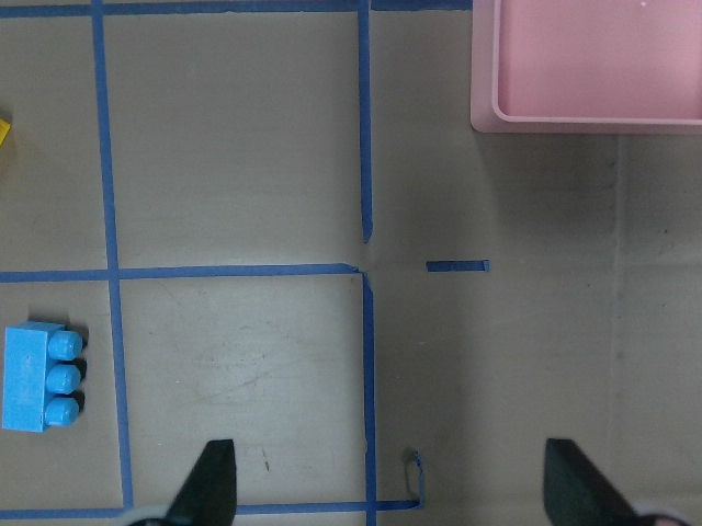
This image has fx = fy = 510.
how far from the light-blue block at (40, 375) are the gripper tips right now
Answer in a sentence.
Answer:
The light-blue block at (40, 375) sits 422 millimetres from the gripper's fingertips.
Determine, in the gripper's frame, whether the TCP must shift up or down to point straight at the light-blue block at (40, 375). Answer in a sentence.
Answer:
For pointing at the light-blue block at (40, 375), the required vertical shift in gripper coordinates is down.
